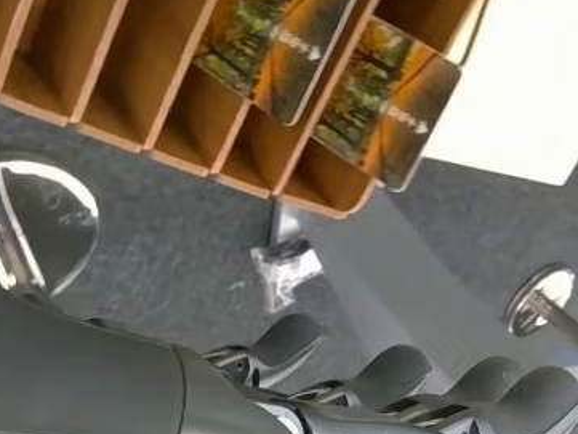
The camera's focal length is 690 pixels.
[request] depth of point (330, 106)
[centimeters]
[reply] 27.7 cm.
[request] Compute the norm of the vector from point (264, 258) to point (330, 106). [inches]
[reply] 52.3 in.
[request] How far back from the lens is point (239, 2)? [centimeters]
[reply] 25.2 cm.
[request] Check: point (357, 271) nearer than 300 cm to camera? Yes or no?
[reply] Yes.
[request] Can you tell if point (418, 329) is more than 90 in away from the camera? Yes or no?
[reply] No.
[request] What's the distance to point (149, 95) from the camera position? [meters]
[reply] 0.255 m.
